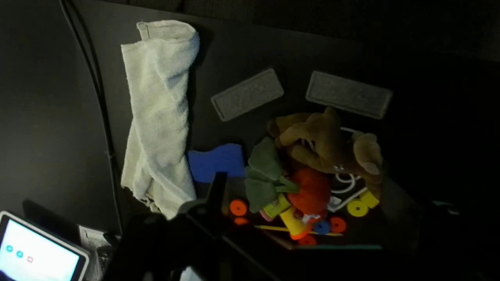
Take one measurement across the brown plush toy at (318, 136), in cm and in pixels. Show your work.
Actual span ≈ 18.5 cm
Opposite edges: (277, 117), (382, 166)
Apparent span = √((382 - 277)² + (166 - 117)²) = 116 px
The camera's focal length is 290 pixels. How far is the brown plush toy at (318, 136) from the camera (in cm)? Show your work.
Depth = focal length × actual span / apparent span = 290 × 18.5 / 116 = 46.2 cm
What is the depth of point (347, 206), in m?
0.542
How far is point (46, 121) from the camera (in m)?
0.652
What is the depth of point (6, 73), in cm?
63.0
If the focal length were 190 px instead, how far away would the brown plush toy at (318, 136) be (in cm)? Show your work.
Depth = focal length × actual span / apparent span = 190 × 18.5 / 116 = 30.3 cm
